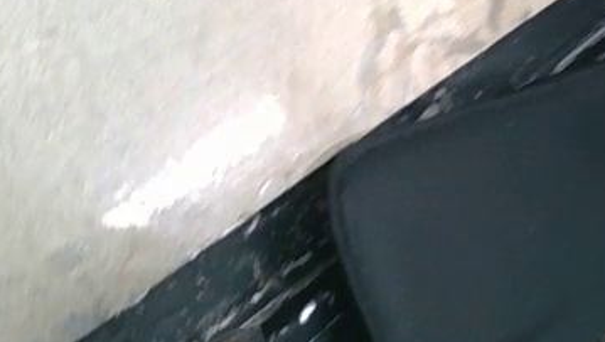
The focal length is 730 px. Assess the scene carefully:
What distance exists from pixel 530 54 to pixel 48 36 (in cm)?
17.3

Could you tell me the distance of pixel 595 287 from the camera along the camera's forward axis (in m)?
0.26

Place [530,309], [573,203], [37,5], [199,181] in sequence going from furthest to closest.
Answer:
1. [573,203]
2. [530,309]
3. [199,181]
4. [37,5]

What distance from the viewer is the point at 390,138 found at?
232 mm

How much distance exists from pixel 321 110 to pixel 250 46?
0.093 feet

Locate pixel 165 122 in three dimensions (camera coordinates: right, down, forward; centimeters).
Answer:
(-3.3, -1.2, 19.6)

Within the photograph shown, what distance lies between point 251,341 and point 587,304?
17.1cm

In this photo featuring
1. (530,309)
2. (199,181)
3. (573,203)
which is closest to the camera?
(199,181)

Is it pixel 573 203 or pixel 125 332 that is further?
pixel 573 203

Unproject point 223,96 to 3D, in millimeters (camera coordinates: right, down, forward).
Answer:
(-20, -19, 204)

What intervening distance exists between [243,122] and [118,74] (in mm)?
34

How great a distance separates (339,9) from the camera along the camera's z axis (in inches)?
8.82

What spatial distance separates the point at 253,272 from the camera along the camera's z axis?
0.21 meters

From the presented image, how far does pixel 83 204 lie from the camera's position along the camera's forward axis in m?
0.19

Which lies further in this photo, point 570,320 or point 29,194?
point 570,320

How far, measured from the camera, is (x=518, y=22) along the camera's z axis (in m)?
0.27

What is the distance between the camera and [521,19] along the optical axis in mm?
271

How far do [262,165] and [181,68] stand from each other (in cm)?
3.4

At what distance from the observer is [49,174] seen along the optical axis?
0.18 m

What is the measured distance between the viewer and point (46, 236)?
18.2 centimetres

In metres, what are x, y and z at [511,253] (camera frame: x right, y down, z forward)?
(0.074, 0.029, 0.248)

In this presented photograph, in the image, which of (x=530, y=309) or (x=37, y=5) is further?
(x=530, y=309)

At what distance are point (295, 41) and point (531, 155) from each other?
103 mm
